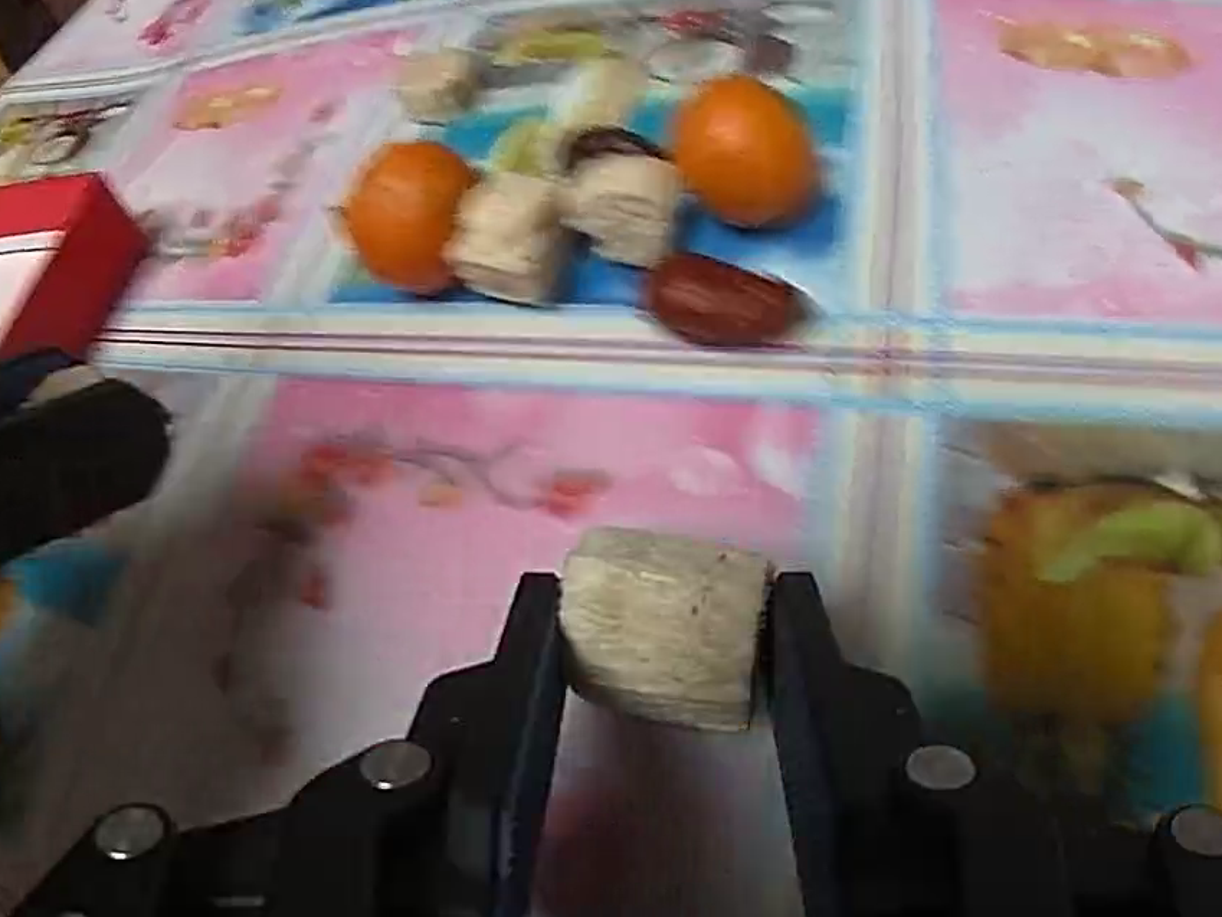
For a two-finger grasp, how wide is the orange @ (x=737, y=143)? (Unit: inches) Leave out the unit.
1.1
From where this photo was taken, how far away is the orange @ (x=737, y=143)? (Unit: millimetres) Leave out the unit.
169
